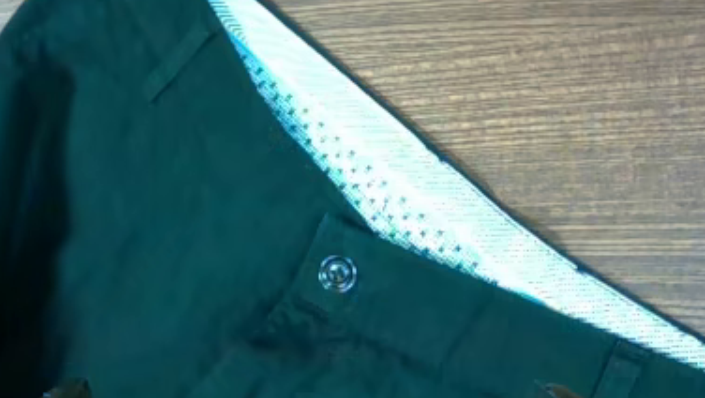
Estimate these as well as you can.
| depth reading for the point at (629,194) | 236 millimeters. |
| distance from camera to the point at (177,83) | 277 millimeters. |
| far object the point at (615,209) vs the point at (23,224) | The point at (23,224). |
| the point at (149,301) depth from viewpoint | 269 millimeters. |
